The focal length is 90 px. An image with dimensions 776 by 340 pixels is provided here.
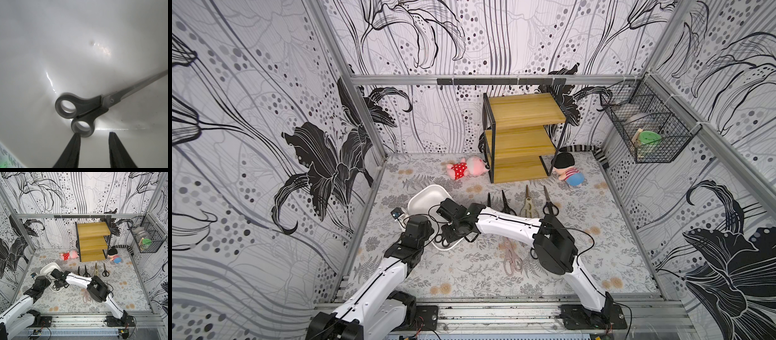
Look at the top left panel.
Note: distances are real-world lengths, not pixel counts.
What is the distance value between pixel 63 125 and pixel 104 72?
0.305ft

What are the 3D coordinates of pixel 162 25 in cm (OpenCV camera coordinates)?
(6.8, -4.7, 7.4)

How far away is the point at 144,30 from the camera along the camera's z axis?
7.8 centimetres

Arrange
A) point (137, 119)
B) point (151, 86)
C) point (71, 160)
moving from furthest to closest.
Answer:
point (137, 119) → point (151, 86) → point (71, 160)

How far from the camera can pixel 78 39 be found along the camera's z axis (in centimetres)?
9.9

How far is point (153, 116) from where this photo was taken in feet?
0.340

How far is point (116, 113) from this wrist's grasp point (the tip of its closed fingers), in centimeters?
4.1

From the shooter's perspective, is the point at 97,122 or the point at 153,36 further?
the point at 97,122

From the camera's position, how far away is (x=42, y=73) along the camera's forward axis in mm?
120

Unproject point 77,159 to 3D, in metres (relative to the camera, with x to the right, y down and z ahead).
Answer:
(-0.006, 0.062, 0.084)

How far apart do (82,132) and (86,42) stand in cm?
11.9

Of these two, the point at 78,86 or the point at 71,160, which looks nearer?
the point at 71,160

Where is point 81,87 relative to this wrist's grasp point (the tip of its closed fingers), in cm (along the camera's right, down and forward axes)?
(-1.4, -4.6, 2.1)

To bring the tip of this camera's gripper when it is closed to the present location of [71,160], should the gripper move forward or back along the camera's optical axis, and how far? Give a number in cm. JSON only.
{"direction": "back", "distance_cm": 3.1}

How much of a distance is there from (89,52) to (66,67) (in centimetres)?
3.0

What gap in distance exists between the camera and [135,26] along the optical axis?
0.261 feet

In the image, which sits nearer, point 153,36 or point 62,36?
point 153,36

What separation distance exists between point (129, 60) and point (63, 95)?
86mm

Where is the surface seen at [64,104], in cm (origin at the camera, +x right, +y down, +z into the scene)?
(-2.5, 2.6, 13.0)

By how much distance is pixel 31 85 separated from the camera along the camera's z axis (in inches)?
4.57

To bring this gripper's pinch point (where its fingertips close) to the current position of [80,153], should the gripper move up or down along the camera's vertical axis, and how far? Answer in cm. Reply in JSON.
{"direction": "down", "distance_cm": 3.5}

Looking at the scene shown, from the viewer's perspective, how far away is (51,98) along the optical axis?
129 mm

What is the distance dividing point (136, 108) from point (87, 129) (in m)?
0.075

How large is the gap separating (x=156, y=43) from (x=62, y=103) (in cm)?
12.1

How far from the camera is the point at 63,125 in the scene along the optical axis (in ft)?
0.459

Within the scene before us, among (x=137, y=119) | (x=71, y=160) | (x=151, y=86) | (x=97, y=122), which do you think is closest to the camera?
(x=71, y=160)

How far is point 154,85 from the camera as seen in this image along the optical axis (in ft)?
0.293
